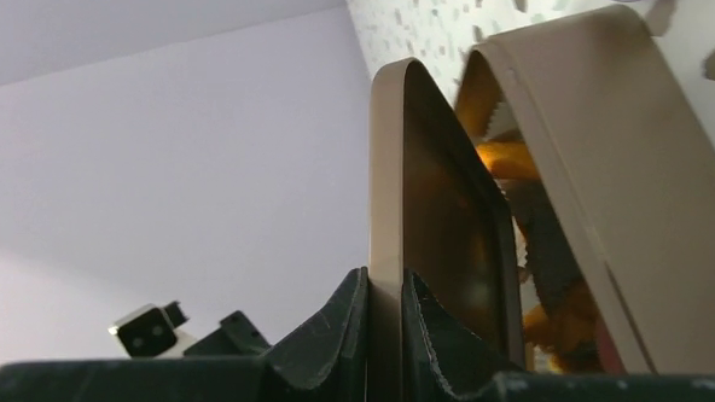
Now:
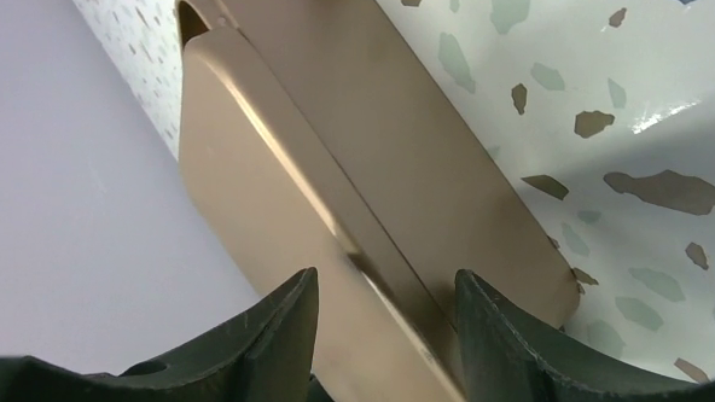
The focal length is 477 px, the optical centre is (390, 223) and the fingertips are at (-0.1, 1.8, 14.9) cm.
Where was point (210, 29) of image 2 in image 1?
[497, 78]
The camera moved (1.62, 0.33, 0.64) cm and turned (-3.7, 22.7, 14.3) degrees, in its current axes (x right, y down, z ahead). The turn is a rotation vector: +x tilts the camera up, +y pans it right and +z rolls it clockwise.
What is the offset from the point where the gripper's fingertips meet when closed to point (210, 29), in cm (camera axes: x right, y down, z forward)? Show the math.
In image 1: (497, 78)
Lens distortion: small
Corrected for the turn = (497, 78) rotated by (3.7, -22.7, -14.3) degrees = (263, 44)
Parallax in x = 263 - 210 = 53 px
Pixels from centre = 263 - 390 = -127 px
Depth = (focal length * move right - pixels from centre * move ahead) / parallax = (477 * 1.62 - (-127) * 0.64) / 53 = (772.74 - (-81.28)) / 53 = 854.02 / 53 = 16.1 cm
Right of the camera = (x - centre x) * depth / focal length = (210 - 390) * 16.1 / 477 = -6.1 cm
Down from the camera = (y - centre y) * depth / focal length = (29 - 223) * 16.1 / 477 = -6.5 cm
From the fingertips = (right, down, depth) - fingertips = (-6.1, -6.5, 16.1) - (-0.1, 1.8, 14.9) = (-6.0, -8.3, 1.2) cm
Would closing now pinch that exact spot? no
